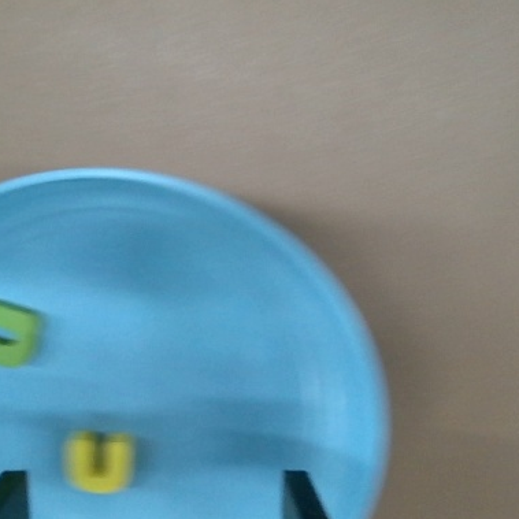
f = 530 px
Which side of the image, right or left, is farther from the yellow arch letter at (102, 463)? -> Right
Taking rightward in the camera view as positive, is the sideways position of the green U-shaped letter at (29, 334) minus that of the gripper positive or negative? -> Negative
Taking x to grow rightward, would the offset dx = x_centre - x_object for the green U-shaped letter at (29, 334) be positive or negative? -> Positive
